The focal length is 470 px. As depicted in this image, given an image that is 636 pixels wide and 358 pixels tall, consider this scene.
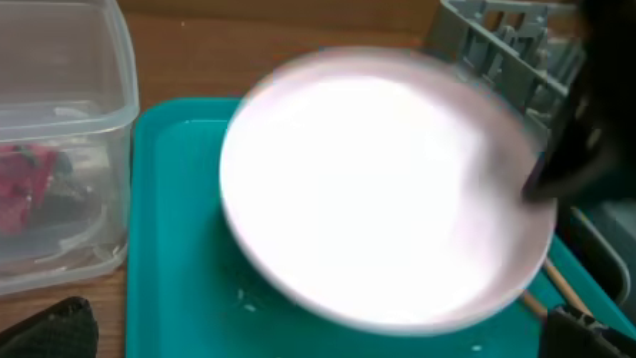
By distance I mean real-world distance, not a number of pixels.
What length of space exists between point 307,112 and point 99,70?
17.2 centimetres

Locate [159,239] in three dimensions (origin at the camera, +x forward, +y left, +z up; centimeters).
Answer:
(29.5, 10.0, -3.8)

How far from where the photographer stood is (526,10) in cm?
52.2

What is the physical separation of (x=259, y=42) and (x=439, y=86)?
0.28m

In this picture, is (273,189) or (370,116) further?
(370,116)

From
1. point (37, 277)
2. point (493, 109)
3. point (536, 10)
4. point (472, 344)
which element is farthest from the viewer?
point (536, 10)

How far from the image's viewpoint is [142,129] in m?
0.35

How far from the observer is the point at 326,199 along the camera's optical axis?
0.28 m

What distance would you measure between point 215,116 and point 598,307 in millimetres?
323

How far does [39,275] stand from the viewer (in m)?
0.26

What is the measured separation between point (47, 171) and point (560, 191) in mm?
260

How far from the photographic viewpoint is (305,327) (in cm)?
26.7

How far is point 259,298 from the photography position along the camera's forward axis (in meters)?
0.28

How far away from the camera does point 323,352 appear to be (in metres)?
0.26

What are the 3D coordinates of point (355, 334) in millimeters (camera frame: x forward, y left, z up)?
(270, -21, -89)

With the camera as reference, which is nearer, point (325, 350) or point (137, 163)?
point (325, 350)

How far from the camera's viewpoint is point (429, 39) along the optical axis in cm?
48.9

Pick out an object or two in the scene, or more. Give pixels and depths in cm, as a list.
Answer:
- plate (378,186): 28.6 cm
